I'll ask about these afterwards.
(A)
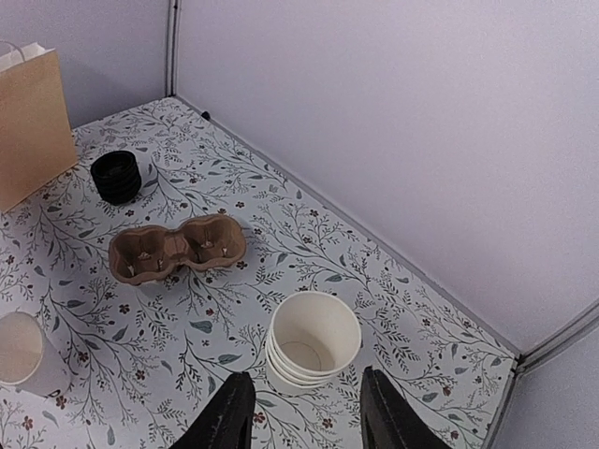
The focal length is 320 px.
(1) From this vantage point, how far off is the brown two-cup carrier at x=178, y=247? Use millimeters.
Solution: 452 mm.
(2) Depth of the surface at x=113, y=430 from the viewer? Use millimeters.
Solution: 286 mm.
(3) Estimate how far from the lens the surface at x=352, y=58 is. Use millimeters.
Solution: 501 mm.
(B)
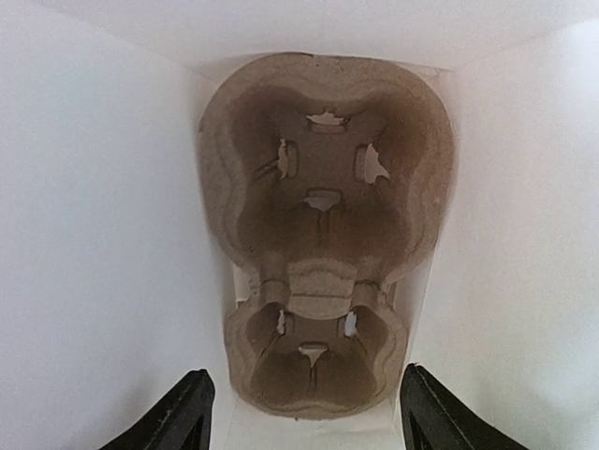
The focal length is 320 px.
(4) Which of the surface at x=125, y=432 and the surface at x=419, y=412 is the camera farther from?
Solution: The surface at x=419, y=412.
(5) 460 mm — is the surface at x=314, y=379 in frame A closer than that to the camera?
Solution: Yep.
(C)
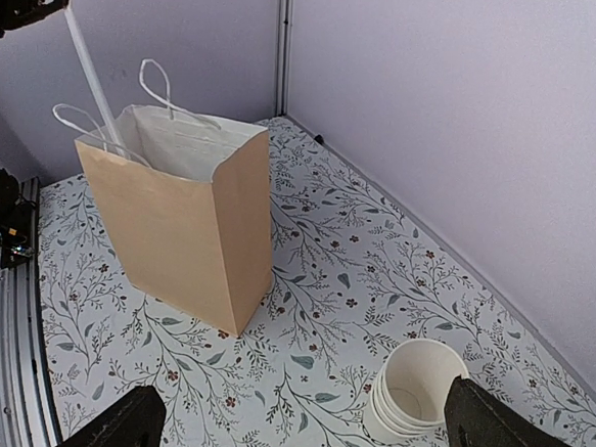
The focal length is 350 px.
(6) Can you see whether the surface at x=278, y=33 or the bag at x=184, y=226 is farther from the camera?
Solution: The surface at x=278, y=33.
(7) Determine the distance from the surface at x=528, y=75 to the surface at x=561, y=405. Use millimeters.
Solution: 506 mm.
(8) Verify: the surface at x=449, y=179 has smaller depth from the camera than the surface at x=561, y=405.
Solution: Nope.
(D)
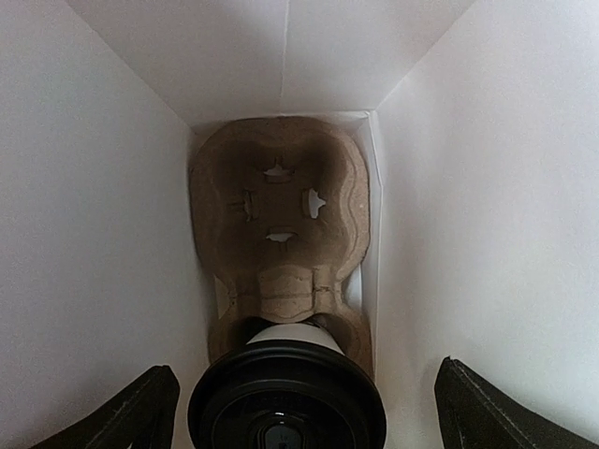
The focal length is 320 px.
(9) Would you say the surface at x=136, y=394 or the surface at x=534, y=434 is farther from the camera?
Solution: The surface at x=136, y=394.
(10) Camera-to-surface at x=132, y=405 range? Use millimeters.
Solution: 69 mm.
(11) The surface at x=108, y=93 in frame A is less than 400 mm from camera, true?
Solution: Nope.
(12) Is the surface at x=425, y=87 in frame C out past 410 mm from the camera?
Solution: Yep.
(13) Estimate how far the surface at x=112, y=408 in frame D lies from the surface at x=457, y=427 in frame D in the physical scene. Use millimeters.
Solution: 102 mm.
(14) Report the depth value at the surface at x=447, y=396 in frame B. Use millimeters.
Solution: 70 mm.
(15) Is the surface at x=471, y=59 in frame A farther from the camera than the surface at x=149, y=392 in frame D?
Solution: Yep.
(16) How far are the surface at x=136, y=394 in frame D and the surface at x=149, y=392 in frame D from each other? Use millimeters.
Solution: 7 mm.
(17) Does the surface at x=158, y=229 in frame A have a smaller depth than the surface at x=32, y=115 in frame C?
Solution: Yep.
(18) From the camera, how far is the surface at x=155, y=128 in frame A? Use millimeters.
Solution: 733 mm.
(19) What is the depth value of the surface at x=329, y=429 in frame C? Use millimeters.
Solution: 382 mm.
